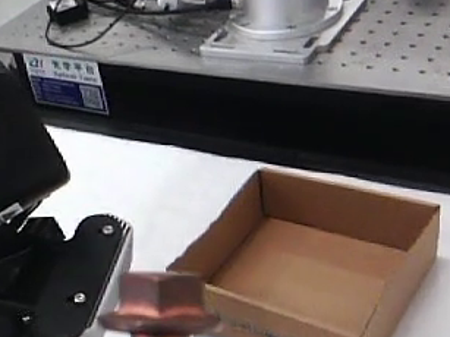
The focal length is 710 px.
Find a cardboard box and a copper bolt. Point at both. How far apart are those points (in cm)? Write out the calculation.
Cardboard box: pixel (314, 265), depth ≈ 57.5 cm
Copper bolt: pixel (161, 312), depth ≈ 10.3 cm
Difference in the image plane ≈ 12.8 cm
Depth difference = 57.5 - 10.3 = 47.2 cm
Distance = √(difference in the image plane² + depth difference²) = √(12.8² + 47.2²) = 48.9 cm
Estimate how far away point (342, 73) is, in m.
0.711
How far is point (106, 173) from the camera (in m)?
0.740
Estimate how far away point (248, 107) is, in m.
0.757
